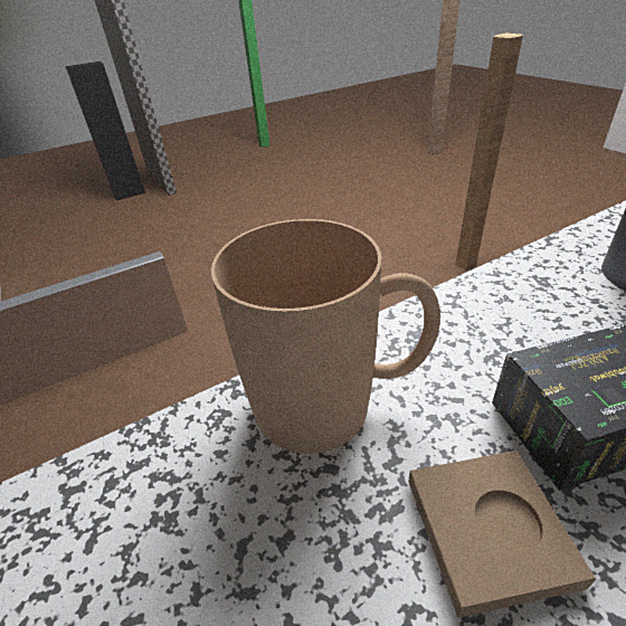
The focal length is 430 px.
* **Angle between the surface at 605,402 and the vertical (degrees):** 90 degrees
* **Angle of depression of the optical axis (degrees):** 39 degrees
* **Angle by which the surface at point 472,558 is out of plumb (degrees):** 90 degrees
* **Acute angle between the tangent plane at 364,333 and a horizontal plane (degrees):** 89 degrees
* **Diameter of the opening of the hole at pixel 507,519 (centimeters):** 3 centimeters
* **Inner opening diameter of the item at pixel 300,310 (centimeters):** 9 centimeters
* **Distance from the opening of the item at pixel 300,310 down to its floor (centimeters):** 12 centimeters
